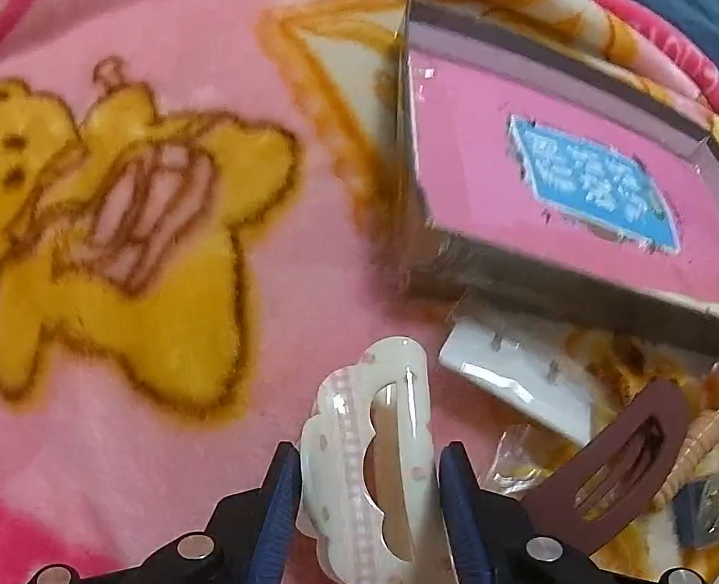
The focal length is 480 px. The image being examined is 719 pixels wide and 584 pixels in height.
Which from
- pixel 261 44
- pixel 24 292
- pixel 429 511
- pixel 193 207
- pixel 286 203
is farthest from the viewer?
pixel 261 44

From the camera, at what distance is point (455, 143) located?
26.4cm

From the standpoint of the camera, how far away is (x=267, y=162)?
0.221m

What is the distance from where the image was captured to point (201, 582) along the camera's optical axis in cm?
6.4

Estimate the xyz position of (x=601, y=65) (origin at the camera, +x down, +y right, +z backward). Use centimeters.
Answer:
(-24.0, 24.5, -41.0)

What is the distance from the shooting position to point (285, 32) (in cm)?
29.0

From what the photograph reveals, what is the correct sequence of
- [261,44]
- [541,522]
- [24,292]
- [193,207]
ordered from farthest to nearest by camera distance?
[261,44], [193,207], [24,292], [541,522]

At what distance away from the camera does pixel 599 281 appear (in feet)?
0.586

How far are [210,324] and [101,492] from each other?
0.069 metres

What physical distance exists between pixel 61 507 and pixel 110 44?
10.52 inches

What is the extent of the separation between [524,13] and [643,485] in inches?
17.13

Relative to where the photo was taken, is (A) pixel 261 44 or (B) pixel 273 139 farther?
(A) pixel 261 44

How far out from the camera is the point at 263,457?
0.143m

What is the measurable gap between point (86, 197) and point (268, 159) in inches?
3.44

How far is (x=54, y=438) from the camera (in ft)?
0.434

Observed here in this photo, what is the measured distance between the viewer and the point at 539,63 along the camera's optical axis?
1.065ft

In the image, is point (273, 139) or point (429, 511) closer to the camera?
point (429, 511)

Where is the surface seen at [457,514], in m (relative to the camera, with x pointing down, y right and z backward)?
(0.044, 0.020, -0.088)

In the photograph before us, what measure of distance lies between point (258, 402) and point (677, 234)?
0.298 m

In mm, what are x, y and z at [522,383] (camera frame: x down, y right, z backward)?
(33, 61, -168)

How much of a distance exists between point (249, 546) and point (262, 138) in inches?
7.89

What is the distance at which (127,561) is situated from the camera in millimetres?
112
